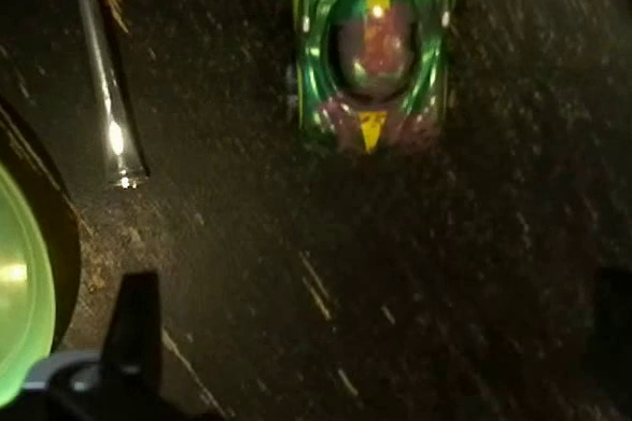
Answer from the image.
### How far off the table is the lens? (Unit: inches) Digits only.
12.1

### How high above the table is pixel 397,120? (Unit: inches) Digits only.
1.2

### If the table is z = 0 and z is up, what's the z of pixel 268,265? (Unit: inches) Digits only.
0.0

